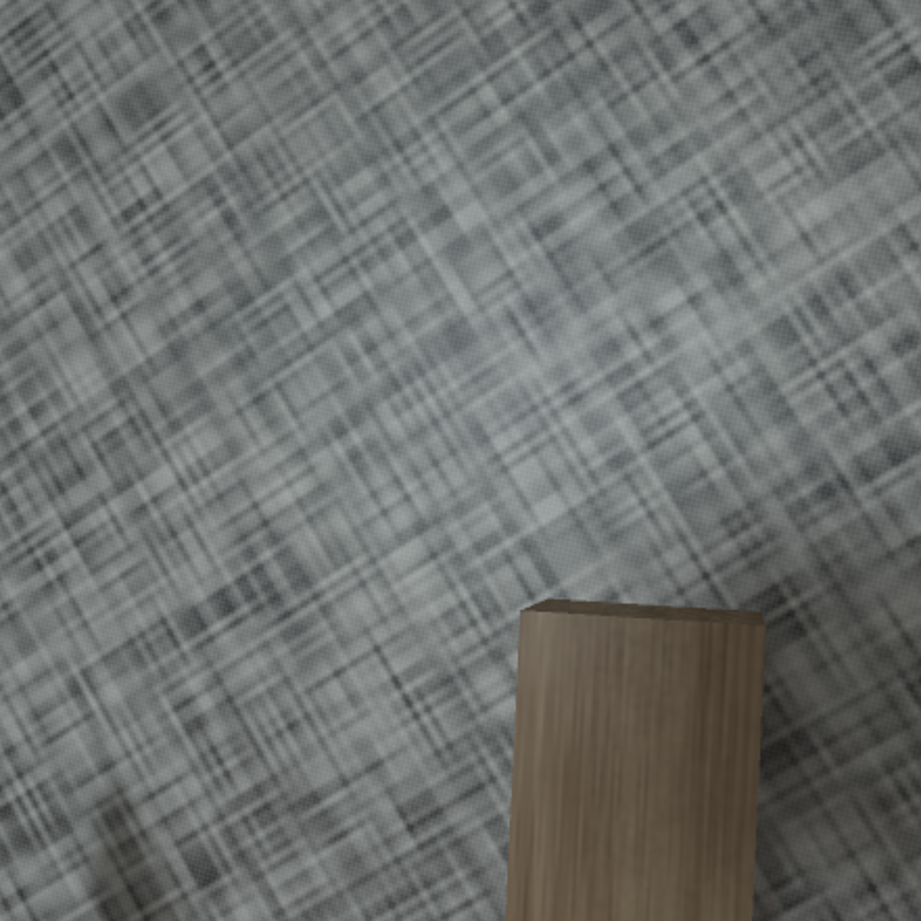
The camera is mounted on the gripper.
Along the gripper's forward direction, how far do the fingertips have left to point 55,427? -> 4.7 cm
The block or point 305,241: which one is nearer the fingertips? -> the block
Relative to my fingertips, how far to the side is point 55,427? -> left: 5.3 cm
